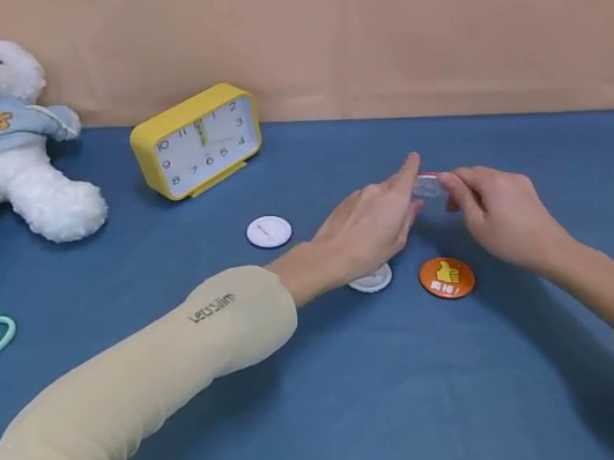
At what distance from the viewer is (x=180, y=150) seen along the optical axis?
0.59 metres

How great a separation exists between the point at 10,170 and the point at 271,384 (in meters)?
0.39

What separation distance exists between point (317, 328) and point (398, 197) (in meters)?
0.15

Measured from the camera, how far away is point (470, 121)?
2.480ft

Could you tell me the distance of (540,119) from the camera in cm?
75.5

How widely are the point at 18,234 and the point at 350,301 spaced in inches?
14.79

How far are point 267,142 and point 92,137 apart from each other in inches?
9.60

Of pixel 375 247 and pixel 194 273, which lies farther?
pixel 194 273

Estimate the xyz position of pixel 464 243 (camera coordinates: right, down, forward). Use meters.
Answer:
(0.157, 0.014, 0.569)

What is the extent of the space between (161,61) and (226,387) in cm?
42.5

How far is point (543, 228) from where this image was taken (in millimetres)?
457

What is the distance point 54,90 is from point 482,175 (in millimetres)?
532

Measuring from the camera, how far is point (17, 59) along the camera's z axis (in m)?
0.60

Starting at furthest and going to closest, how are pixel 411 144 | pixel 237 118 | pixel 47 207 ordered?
pixel 411 144 > pixel 237 118 > pixel 47 207

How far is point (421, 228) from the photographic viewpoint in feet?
1.90

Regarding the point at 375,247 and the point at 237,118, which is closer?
the point at 375,247

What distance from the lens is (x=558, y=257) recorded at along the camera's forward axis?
1.455ft

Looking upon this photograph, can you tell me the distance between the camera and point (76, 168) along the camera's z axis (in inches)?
26.81

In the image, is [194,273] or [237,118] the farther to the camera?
[237,118]

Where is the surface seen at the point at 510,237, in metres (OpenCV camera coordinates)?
(0.163, 0.006, 0.460)

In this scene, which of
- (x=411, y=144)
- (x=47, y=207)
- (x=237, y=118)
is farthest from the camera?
(x=411, y=144)

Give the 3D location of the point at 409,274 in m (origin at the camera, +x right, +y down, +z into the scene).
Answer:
(0.099, 0.047, 0.552)

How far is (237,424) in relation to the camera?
0.45m
